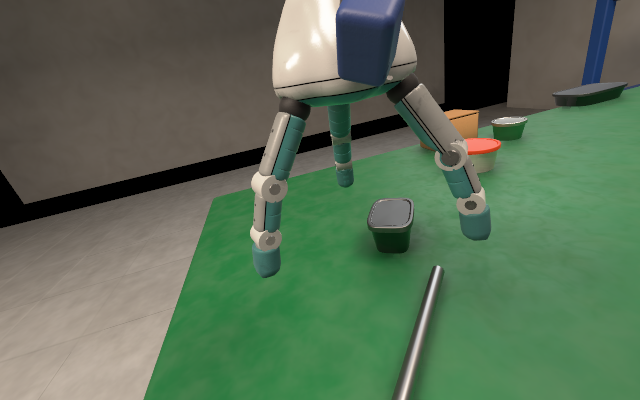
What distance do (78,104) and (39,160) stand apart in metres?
1.361

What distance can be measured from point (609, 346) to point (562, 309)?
1.74 inches

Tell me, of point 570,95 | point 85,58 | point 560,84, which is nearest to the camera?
point 570,95

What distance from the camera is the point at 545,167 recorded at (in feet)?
1.928

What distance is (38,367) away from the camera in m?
1.472

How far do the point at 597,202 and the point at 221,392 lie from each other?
0.604 metres

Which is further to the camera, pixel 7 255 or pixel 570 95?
pixel 7 255

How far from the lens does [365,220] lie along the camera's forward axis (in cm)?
52.9

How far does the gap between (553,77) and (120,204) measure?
6.797m

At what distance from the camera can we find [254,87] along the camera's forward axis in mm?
5609

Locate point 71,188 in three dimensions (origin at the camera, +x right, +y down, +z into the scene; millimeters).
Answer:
(-5023, -232, 5478)

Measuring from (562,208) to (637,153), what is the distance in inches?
12.33

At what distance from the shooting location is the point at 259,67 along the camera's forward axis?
5.501m

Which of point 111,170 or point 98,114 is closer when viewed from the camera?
point 98,114

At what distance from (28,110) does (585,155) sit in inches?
291.15

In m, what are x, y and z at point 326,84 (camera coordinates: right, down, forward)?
(0.003, -0.059, 0.139)

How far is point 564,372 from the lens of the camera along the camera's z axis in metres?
0.232

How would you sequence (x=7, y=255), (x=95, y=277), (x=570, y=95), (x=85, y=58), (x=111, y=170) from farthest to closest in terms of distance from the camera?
(x=111, y=170) > (x=85, y=58) > (x=7, y=255) > (x=95, y=277) > (x=570, y=95)

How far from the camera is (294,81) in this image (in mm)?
146

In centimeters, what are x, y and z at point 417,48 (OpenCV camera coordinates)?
(219.7, -341.4, 610.6)

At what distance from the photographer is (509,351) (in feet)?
0.839

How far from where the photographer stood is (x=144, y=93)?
5.199 meters

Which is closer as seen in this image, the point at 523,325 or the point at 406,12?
the point at 523,325
